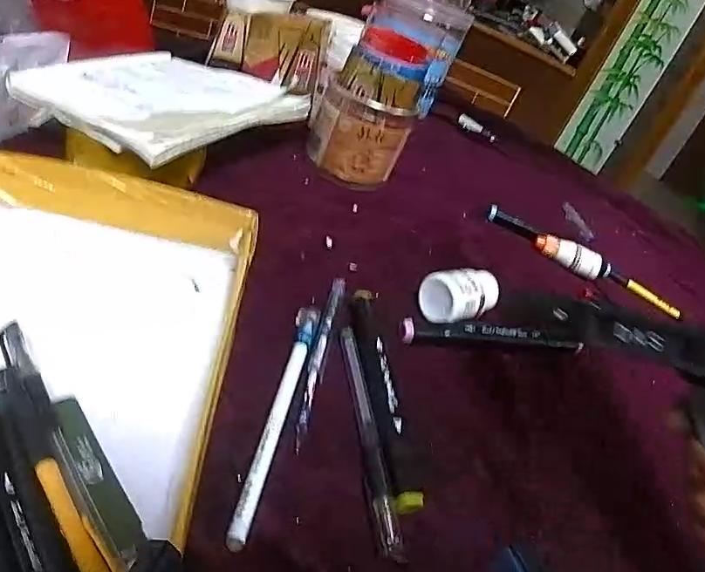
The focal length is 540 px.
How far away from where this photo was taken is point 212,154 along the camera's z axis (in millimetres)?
437

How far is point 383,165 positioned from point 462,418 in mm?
244

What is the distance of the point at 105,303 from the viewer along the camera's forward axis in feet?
0.888

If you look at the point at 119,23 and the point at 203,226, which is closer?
the point at 203,226

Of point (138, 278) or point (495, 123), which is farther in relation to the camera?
point (495, 123)

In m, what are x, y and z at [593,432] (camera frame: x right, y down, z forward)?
(0.173, 0.098, 0.344)

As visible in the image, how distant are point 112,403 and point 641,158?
4.749ft

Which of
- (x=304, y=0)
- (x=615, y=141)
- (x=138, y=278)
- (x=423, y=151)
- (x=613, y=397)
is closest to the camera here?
(x=138, y=278)

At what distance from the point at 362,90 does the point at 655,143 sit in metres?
1.178

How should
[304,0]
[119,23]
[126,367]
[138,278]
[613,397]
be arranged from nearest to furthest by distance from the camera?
[126,367]
[138,278]
[613,397]
[119,23]
[304,0]

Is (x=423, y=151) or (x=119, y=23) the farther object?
(x=119, y=23)

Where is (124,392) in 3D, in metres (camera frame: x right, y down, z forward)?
(-0.109, 0.047, 0.235)

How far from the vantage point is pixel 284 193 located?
1.395ft

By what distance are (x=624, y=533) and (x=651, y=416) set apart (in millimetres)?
138

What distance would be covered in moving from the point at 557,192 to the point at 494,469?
489 millimetres

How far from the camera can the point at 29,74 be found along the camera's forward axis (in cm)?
34.6

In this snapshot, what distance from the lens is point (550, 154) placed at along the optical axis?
76.5 centimetres

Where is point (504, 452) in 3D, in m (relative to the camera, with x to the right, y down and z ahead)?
(0.092, 0.097, 0.298)

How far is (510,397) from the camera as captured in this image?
337mm

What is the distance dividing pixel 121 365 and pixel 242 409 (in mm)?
65

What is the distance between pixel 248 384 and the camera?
272 millimetres

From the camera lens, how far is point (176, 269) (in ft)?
1.014

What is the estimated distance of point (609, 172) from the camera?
1.425 metres
